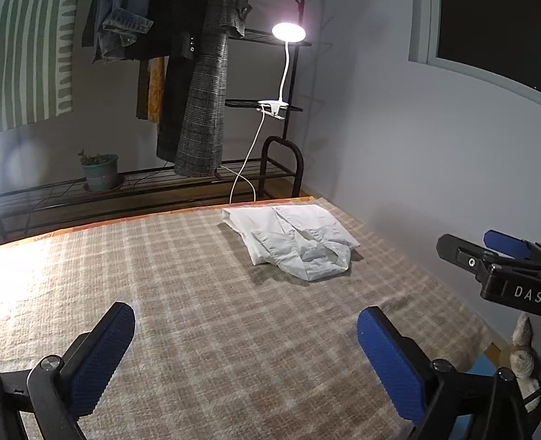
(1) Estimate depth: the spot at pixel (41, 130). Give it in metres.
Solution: 0.980 metres.
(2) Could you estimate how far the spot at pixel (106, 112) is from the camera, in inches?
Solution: 45.0 inches.
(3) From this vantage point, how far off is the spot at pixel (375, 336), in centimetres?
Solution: 9.7 centimetres.
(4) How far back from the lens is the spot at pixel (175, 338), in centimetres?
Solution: 33.1 centimetres.
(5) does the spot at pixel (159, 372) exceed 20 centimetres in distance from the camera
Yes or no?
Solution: Yes.
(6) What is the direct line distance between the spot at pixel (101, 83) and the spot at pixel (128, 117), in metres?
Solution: 0.247 metres.
